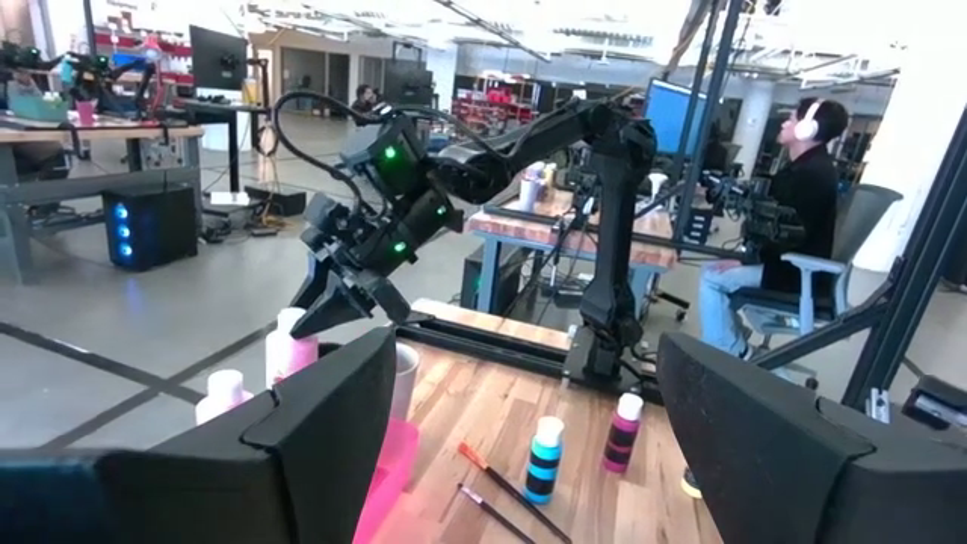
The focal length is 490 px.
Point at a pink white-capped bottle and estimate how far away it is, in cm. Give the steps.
Position in the image: (290, 354)
Edge pixels: (266, 348), (318, 348)
Size in pixels = 318 − 266 = 52 px
Actual size ≈ 5.0 cm
Depth = focal length × actual size / size in pixels = 490 × 5.0 / 52 = 47.1 cm
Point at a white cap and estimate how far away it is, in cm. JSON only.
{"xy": [629, 402], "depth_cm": 60.8}
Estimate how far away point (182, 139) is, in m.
3.498
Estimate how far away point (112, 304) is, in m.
2.728
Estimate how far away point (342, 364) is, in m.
0.086
